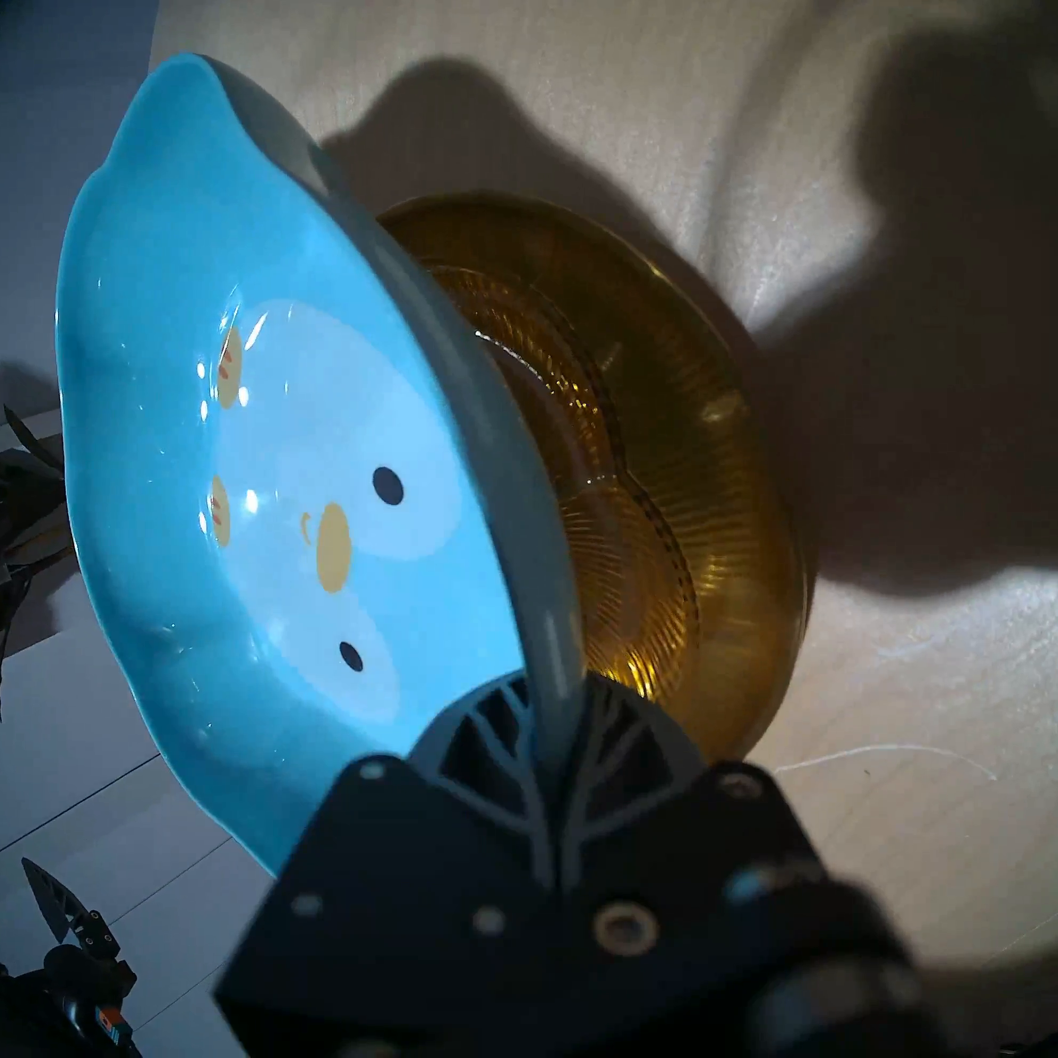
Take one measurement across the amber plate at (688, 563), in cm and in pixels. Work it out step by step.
Real span: about 16.3 cm
Edges: (513, 197), (763, 731)
Span in the image = sqrt((763 - 513)^2 + (731 - 197)^2) = 590 px
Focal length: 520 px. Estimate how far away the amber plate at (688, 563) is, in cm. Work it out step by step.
Depth = focal length * real span / span in the image = 520 * 16.3 / 590 = 14.4 cm
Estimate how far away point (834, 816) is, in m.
0.160
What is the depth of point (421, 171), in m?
0.158
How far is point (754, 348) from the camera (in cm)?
12.4
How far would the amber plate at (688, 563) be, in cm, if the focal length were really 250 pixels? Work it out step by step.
Depth = focal length * real span / span in the image = 250 * 16.3 / 590 = 6.9 cm
